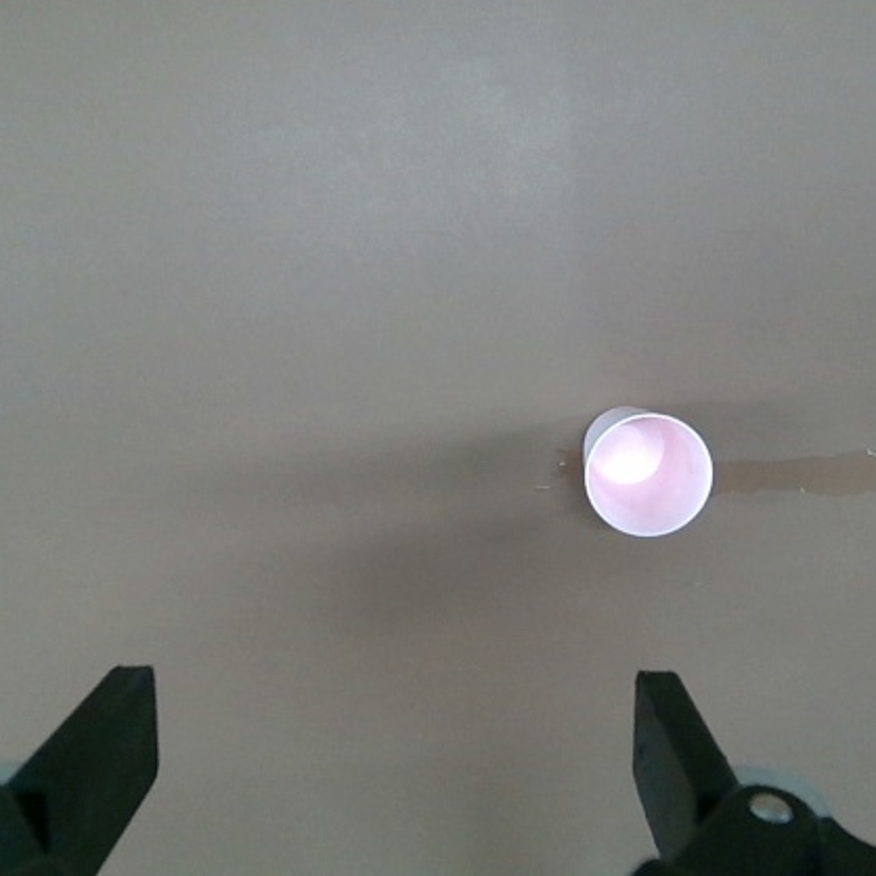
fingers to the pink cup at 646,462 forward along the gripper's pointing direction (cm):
38.4
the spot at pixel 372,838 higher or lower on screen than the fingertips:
lower
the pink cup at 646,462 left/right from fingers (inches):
5.6 to the right
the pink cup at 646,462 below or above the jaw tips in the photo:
above
